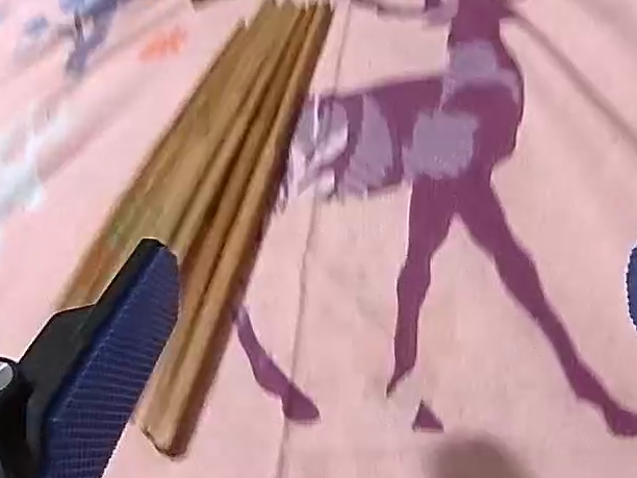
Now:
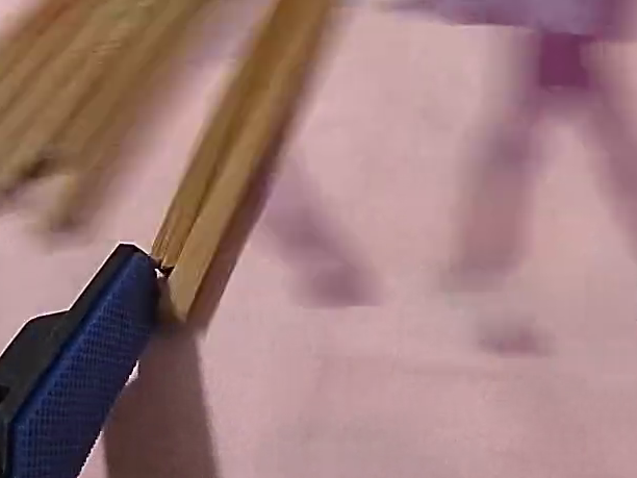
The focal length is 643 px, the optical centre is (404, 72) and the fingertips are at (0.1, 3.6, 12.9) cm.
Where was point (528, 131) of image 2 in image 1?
[422, 264]
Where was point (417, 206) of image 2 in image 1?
[341, 341]
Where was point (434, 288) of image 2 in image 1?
[363, 397]
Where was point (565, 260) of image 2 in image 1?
[469, 355]
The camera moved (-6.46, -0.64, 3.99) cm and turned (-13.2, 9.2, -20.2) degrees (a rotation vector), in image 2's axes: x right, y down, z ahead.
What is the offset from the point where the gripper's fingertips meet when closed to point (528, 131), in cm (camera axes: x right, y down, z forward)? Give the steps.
Match in image 1: (422, 264)
Lens distortion: small
Corrected for the turn = (422, 264) rotated by (13.2, -9.2, 20.2) degrees = (281, 92)
Disparity in x = 281 - 528 = -247 px
Pixels from centre = 281 - 404 = -123 px
Depth = (focal length * move right - pixels from centre * move ahead) / disparity = (643 * (-6.46) - (-123) * 3.99) / (-247) = (-4153.78 - (-490.77)) / (-247) = -3663.01 / (-247) = 14.8 cm
Right of the camera = (x - centre x) * depth / focal length = (528 - 404) * 14.8 / 643 = 2.9 cm
Down from the camera = (y - centre y) * depth / focal length = (131 - 72) * 14.8 / 643 = 1.4 cm
From the fingertips = (right, down, depth) - fingertips = (2.9, 1.4, 14.8) - (0.1, 3.6, 12.9) = (2.8, -2.2, 1.9) cm
Between the fingers? no
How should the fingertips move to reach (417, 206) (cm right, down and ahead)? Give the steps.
Match in image 1: (341, 341)
Lens distortion: large, but it mostly cancels out here
Corrected for the turn = (341, 341) rotated by (13.2, -9.2, 20.2) degrees = (180, 135)
Disparity in x = 180 - 417 = -237 px
Pixels from centre = 180 - 404 = -224 px
Depth = (focal length * move right - pixels from centre * move ahead) / disparity = (643 * (-6.46) - (-224) * 3.99) / (-237) = (-4153.78 - (-893.76)) / (-237) = -3260.02 / (-237) = 13.8 cm
Right of the camera = (x - centre x) * depth / focal length = (417 - 404) * 13.8 / 643 = 0.3 cm
Down from the camera = (y - centre y) * depth / focal length = (206 - 72) * 13.8 / 643 = 2.9 cm
From the fingertips = (right, down, depth) - fingertips = (0.3, 2.9, 13.8) - (0.1, 3.6, 12.9) = (0.2, -0.7, 0.9) cm
Between the fingers? maybe
